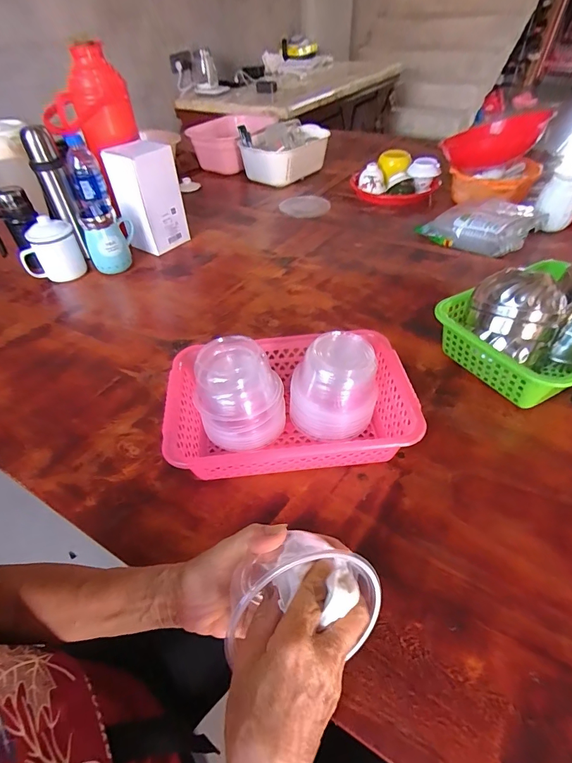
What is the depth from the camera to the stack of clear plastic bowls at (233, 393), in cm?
51.2
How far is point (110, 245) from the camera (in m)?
0.838
